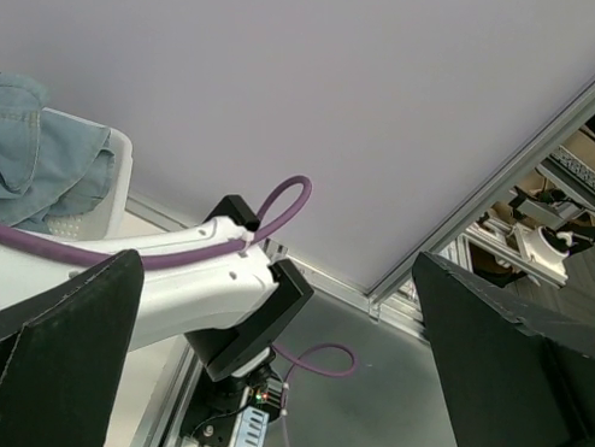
Relative to the camera, the spot at column 502, row 231 is deeper than the spot at column 28, row 242 by 1.130 meters.
The range from the camera to the spot at column 365, row 245 is 0.913 meters.
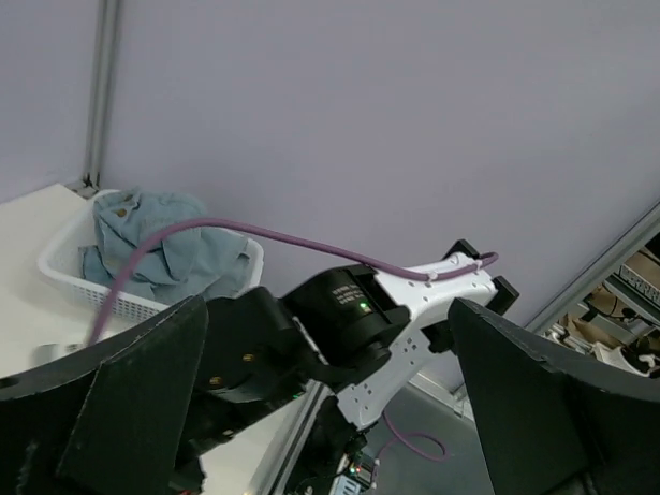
The range from the camera to the spot at column 202, row 39 is 0.788 meters.
